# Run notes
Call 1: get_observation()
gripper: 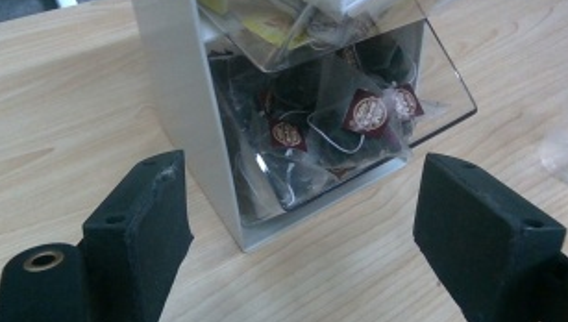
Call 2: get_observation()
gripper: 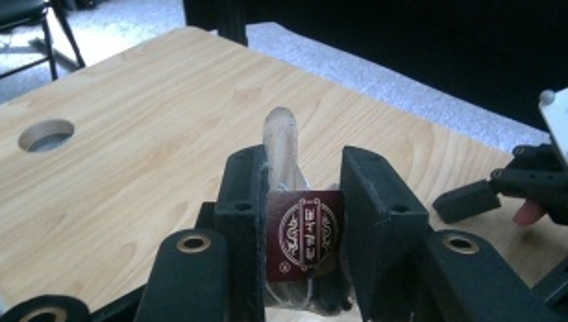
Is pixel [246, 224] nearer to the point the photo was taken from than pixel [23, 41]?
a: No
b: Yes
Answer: b
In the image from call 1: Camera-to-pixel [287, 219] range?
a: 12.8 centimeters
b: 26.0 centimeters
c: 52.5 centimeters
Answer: b
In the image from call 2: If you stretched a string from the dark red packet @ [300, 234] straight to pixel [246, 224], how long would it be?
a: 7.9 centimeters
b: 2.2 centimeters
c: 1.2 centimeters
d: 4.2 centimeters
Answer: b
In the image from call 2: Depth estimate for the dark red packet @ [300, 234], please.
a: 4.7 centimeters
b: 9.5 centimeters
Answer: b
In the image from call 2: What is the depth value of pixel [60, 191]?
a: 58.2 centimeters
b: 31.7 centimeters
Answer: b
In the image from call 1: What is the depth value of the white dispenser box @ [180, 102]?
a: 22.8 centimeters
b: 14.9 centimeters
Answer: a
